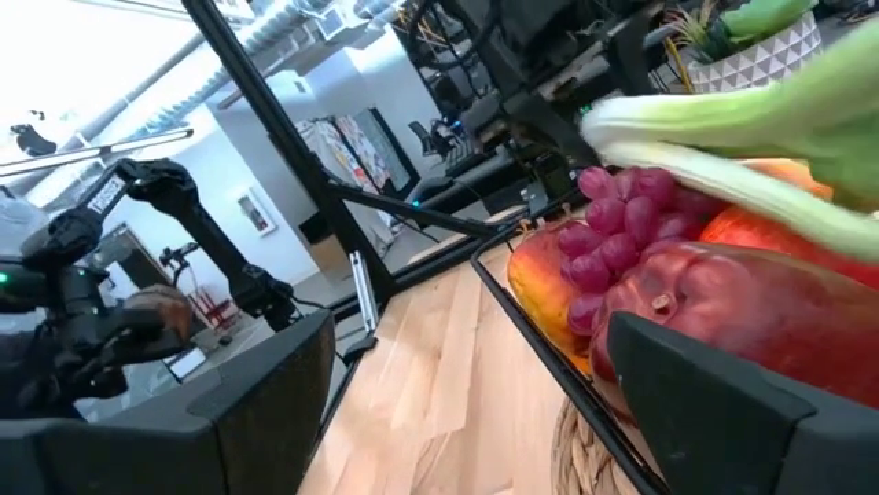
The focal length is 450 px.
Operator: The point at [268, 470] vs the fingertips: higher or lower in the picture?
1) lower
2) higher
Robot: 1
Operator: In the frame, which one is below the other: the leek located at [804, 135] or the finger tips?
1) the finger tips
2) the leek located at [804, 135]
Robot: 1
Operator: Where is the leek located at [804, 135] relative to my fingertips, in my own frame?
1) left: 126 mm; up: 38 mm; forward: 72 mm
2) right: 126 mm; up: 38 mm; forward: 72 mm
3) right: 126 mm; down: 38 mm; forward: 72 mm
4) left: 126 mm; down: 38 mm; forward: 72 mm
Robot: 2
